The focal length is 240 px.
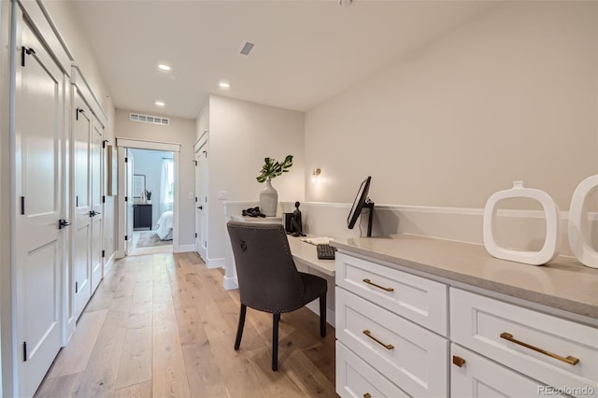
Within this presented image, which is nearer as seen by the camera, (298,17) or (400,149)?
(298,17)

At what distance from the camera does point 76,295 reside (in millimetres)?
2113

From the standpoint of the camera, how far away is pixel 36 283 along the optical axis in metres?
1.41

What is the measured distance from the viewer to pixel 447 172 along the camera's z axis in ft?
7.89

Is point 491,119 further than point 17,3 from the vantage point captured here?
Yes

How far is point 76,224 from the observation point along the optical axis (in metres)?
2.09

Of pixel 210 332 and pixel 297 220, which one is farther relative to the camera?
pixel 297 220

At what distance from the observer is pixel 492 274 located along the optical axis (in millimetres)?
761

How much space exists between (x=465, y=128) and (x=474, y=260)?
1.80 meters

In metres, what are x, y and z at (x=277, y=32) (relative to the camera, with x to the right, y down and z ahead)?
(-0.20, -1.62, 2.37)

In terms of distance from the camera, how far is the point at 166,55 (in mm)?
2746

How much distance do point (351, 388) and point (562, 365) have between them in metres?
0.87

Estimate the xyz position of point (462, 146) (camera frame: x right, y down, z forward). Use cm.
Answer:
(154, -49, 228)

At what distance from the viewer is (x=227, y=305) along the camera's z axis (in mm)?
2516

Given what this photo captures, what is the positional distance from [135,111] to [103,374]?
175 inches

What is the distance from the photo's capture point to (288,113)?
445cm

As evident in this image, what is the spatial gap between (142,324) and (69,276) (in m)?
0.69

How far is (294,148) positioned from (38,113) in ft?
11.3

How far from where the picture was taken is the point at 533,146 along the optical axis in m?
1.86

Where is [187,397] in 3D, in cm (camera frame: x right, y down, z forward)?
(-62, 111, 136)

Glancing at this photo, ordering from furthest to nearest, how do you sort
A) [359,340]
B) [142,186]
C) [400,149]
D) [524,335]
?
[142,186] → [400,149] → [359,340] → [524,335]

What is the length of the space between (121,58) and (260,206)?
2.34m

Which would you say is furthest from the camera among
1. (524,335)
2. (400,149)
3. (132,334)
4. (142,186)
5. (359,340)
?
(142,186)
